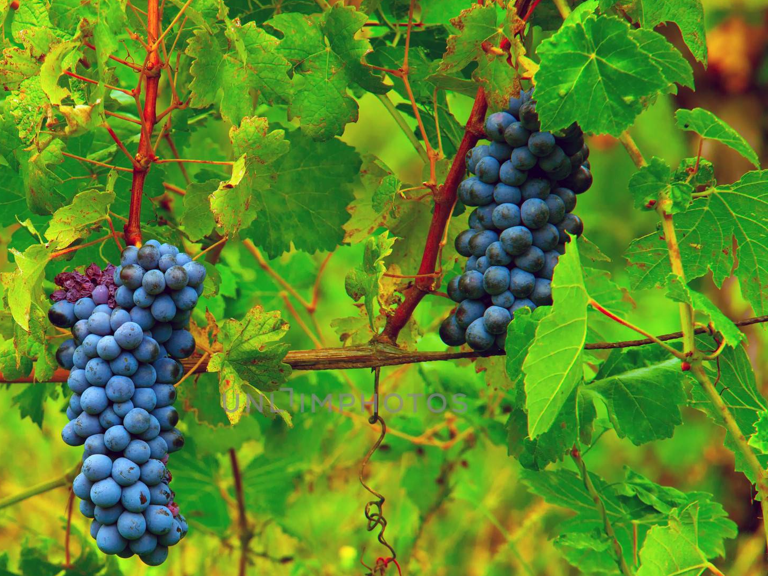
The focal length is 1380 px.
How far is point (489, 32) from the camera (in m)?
0.76
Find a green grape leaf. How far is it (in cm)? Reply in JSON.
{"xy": [557, 346], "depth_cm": 69.6}
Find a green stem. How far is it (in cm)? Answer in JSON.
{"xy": [606, 520], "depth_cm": 84.8}
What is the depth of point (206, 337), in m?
0.78
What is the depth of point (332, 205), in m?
0.89
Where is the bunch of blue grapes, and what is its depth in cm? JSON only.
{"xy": [130, 398], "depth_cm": 71.2}
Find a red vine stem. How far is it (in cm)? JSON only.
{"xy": [437, 223], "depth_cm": 80.8}
